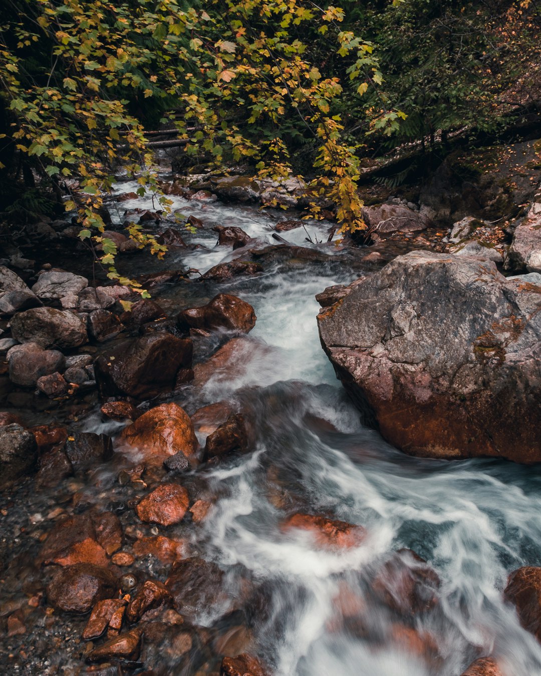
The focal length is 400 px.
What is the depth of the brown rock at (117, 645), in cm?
266.2
